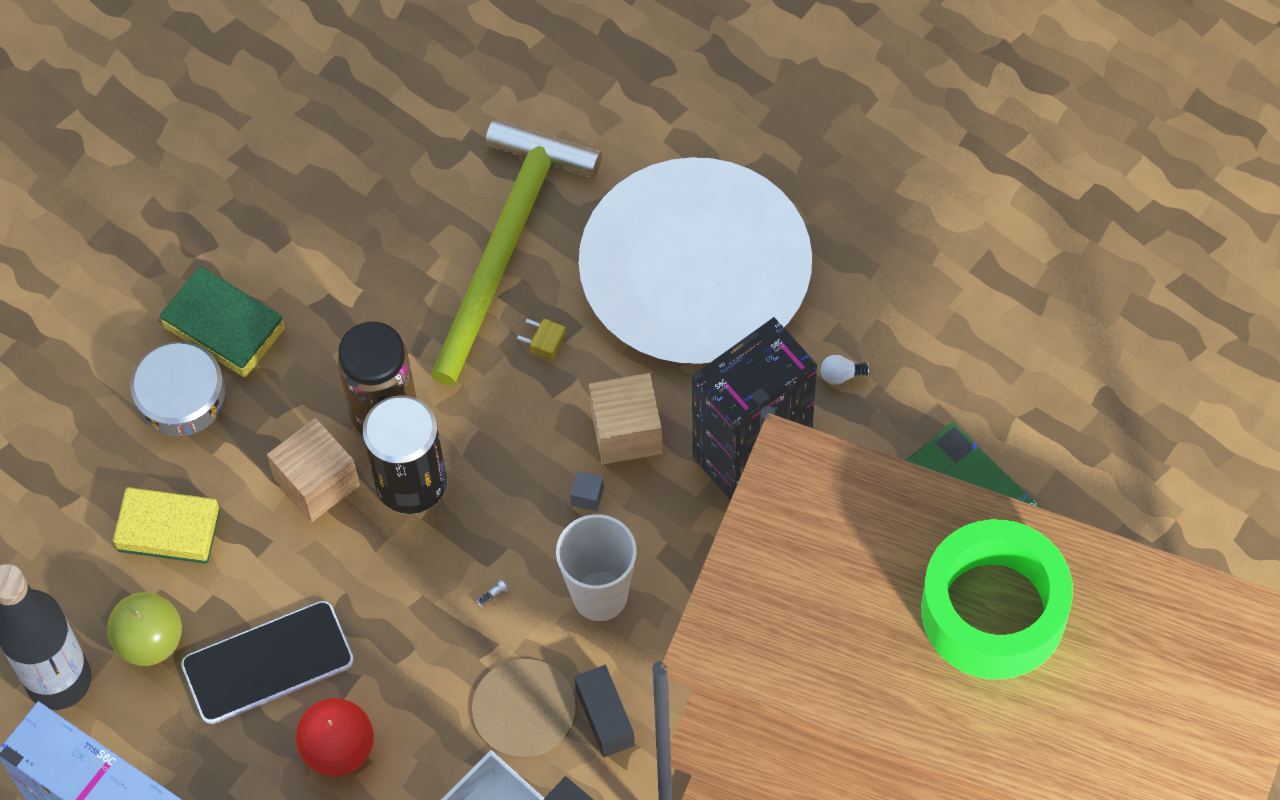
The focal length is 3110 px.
Could you estimate how far the coaster @ x=523, y=708 is from the camera? Roughly is fine.
277 cm
camera to the jar @ x=373, y=368 distance pls
Roughly is fine.
277 cm
distance from the point at x=620, y=371 to the sponge @ x=222, y=321? Roughly is fine.
38 cm
Not the pixel distance, the real one: how far is the jar @ x=373, y=368 from the coaster @ x=523, y=708? Roughly is fine.
33 cm
Camera-to-can @ x=178, y=388 range? Roughly is fine.
288 cm
